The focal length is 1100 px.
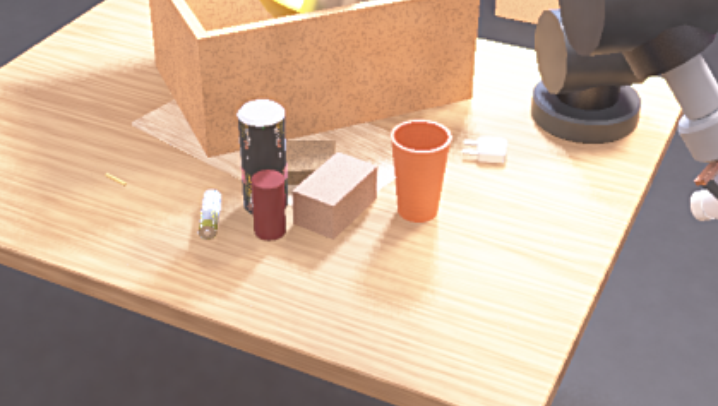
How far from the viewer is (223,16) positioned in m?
1.570

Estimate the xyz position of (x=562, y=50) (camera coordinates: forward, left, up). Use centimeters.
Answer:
(136.6, -25.3, 19.0)

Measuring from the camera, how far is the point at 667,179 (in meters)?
2.422

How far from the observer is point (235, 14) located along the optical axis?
1576 mm

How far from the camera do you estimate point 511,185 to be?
4.424 feet

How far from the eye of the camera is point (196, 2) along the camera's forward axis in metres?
1.540

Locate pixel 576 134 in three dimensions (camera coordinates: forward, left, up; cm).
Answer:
(141.6, -27.9, 8.9)

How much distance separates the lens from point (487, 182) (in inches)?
53.31

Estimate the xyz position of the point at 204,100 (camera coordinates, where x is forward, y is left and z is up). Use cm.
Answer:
(134.5, 19.0, 12.7)

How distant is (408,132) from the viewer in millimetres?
1274

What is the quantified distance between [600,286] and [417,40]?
0.417 meters

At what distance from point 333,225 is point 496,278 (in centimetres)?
19.1

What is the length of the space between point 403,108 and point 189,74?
293 millimetres

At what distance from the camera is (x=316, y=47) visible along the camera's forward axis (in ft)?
4.486

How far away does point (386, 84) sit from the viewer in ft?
4.737
